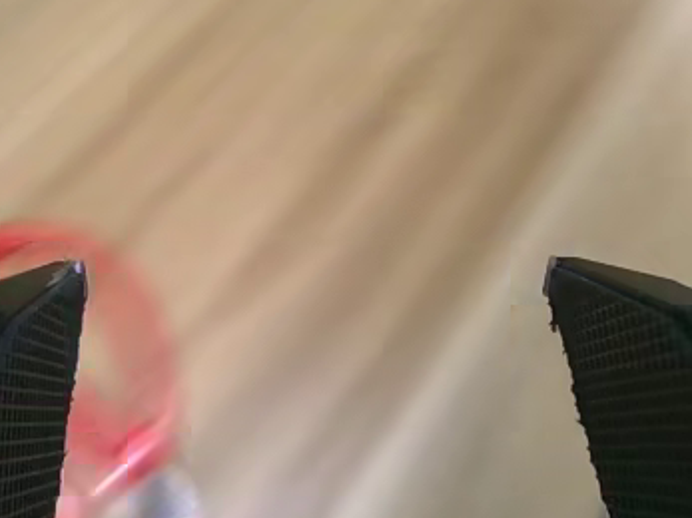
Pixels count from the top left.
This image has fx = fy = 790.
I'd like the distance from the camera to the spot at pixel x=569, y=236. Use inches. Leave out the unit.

11.6

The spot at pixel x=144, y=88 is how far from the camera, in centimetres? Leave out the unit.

30.8

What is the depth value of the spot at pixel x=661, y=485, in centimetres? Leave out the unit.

8.2

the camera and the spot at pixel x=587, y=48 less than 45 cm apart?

yes

